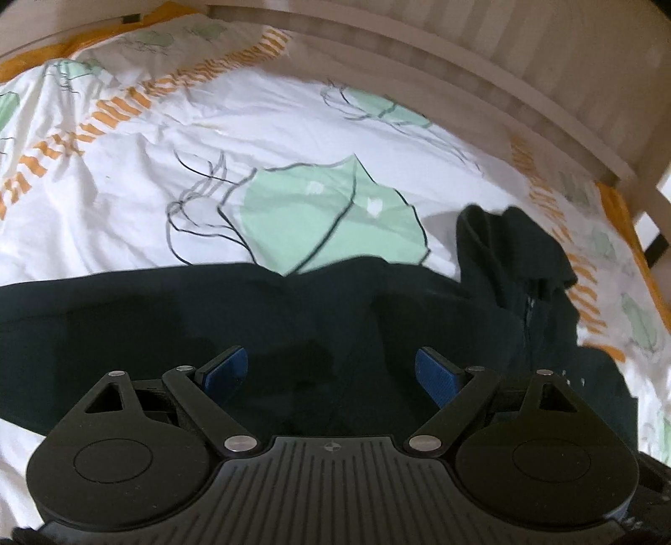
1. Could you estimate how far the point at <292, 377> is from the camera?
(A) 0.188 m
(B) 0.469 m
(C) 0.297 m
(A) 0.188 m
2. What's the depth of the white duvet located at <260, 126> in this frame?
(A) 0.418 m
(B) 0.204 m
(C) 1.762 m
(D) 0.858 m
(A) 0.418 m
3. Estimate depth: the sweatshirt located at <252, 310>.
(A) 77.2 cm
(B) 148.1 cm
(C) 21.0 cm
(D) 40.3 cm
(C) 21.0 cm
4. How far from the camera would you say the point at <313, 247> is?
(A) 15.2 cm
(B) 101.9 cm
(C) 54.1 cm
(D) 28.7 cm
(D) 28.7 cm
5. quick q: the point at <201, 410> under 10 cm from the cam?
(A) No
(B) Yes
(B) Yes
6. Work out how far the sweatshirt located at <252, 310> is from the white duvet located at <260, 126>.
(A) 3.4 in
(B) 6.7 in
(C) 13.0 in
(C) 13.0 in
